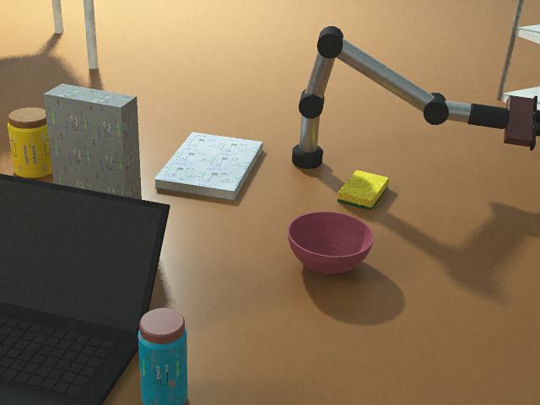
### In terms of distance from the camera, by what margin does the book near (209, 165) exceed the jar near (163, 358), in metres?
0.64

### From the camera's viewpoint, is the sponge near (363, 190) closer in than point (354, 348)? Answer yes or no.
no

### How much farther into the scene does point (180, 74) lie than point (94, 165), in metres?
0.72

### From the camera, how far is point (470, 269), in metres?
1.25

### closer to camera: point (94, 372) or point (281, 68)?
point (94, 372)

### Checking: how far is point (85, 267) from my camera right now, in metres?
1.06

